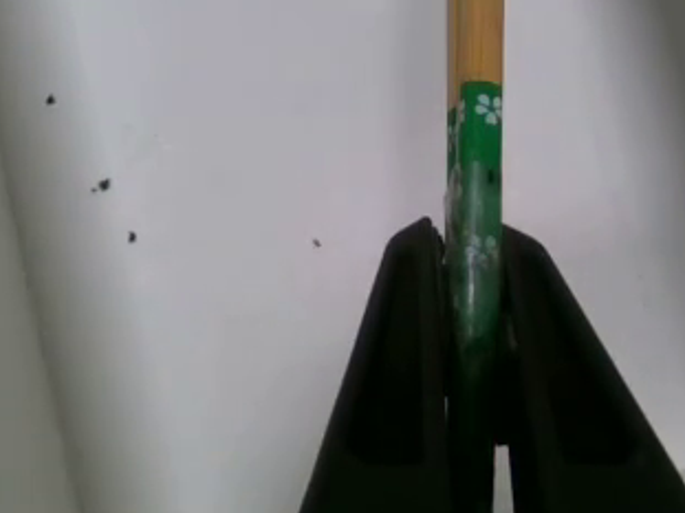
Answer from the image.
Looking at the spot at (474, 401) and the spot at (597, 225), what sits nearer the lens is the spot at (474, 401).
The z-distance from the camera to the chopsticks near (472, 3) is 104 millimeters.
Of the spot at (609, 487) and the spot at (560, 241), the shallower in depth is the spot at (609, 487).
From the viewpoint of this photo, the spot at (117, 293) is 245 millimeters away.
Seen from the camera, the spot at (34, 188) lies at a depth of 246 millimeters.
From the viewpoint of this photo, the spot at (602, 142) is 264 millimeters away.
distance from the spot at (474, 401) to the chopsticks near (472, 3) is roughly 58 millimeters
